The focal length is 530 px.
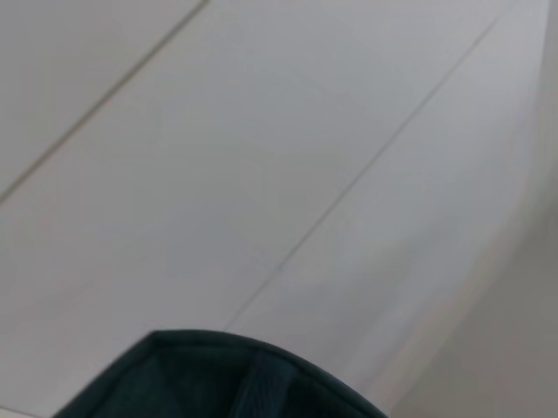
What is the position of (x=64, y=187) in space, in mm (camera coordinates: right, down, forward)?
(-167, -19, 428)

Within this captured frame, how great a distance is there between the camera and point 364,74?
0.65m

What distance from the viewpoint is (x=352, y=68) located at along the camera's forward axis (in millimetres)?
623

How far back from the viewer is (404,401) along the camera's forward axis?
5.416 ft

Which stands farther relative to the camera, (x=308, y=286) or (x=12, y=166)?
(x=308, y=286)

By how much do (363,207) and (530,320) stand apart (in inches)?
45.36

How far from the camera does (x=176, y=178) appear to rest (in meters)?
0.51

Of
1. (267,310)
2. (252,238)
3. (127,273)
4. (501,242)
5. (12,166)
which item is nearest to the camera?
(12,166)

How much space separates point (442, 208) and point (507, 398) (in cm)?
85.6

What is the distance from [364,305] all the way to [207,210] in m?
0.55

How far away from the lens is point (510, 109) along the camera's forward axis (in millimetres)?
1058

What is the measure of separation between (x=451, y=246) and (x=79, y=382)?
904 mm

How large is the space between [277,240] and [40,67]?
1.268 ft

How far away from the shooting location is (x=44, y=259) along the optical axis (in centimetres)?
44.9

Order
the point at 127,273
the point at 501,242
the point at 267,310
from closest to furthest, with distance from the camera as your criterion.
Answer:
the point at 127,273 → the point at 267,310 → the point at 501,242

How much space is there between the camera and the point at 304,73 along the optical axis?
0.57 m

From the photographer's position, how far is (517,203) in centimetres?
144.8

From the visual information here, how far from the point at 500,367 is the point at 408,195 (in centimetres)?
99.7

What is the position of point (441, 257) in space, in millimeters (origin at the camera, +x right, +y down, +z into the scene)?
(382, 104, 1213)

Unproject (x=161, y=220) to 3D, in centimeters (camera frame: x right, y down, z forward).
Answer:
(-11.0, 0.9, 52.2)

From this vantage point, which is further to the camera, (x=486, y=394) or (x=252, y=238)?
(x=486, y=394)

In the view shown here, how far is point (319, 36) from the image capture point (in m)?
0.55

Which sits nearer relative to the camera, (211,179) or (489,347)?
(211,179)
